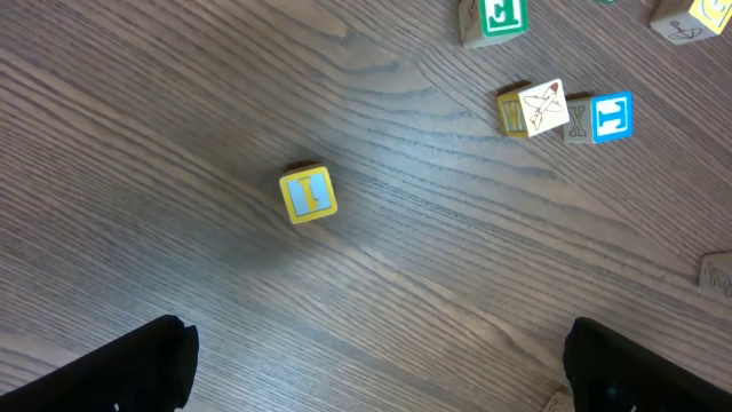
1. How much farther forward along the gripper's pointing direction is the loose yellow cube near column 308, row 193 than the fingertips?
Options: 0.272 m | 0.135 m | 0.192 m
0.135 m
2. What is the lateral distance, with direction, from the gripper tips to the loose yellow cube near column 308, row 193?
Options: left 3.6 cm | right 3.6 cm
left 3.6 cm
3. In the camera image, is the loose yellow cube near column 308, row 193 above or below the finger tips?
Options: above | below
above
